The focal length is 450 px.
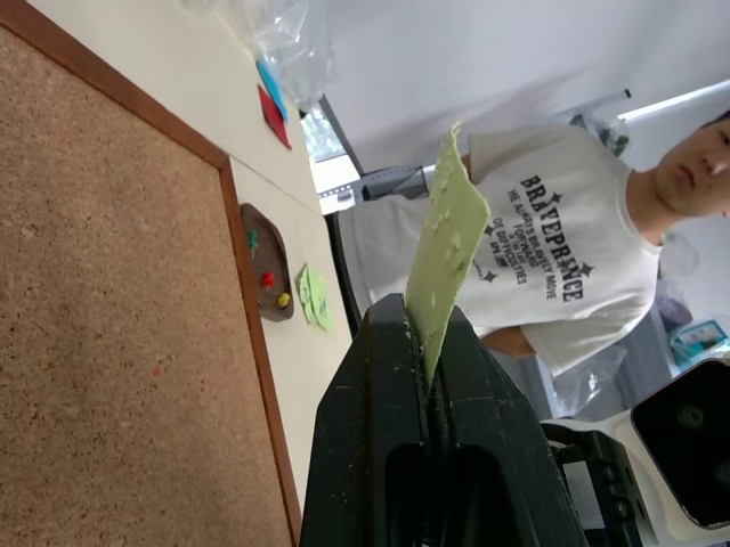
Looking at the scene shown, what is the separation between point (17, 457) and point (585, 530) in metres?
0.176

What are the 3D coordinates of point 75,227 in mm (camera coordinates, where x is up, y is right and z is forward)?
(17, -114, 175)

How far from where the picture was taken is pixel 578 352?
3.200ft

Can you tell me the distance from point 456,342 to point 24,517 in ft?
0.459

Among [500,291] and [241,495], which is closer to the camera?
[241,495]

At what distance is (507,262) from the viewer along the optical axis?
912 millimetres

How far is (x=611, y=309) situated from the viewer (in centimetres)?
94.0

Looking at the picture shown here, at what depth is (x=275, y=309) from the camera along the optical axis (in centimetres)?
36.6

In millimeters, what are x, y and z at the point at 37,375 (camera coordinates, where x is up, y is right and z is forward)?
(-34, -105, 143)

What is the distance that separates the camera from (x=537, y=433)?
61 millimetres

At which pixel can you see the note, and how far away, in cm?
[447,244], 7.1 cm

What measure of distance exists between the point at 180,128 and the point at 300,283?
22.1cm

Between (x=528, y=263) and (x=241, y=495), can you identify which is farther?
(x=528, y=263)

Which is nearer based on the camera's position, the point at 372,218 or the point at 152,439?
the point at 152,439

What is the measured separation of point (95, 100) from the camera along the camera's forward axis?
20.7cm

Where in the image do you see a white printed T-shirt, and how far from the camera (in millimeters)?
[548,244], 906 millimeters

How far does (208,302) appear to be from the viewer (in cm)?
26.1

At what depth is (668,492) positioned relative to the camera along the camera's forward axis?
0.485 feet

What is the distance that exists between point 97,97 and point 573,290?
900 mm
